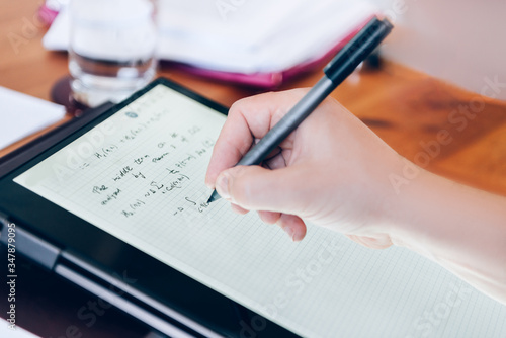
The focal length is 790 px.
Distance of the stylus pen from the lens? -> 389 millimeters
What gripper opening do I need for the pen cap? -> 11 millimeters
how wide the stylus pen is? -> 8 millimeters
What is the true length of the pen cap, not its size in pixels? -> 39 millimeters
What's the range from the camera to the pen cap? -> 376 millimeters
In three-dimensional space, how far apart are the stylus pen @ x=319, y=91 and the pen cap @ x=357, y=50? -> 28 millimeters
